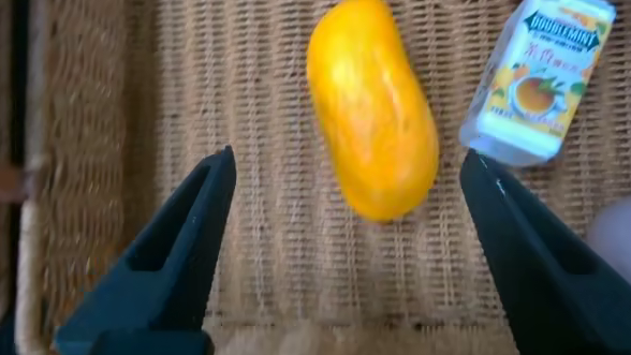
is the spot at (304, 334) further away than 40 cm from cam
No.
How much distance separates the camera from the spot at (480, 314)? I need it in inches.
Approx. 8.0 in.
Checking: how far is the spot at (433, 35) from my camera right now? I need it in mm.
Approx. 220 mm.
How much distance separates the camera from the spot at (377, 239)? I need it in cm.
Approx. 21.5 cm.
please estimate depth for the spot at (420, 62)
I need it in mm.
Approx. 221 mm.
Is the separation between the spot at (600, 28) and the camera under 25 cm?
Yes.
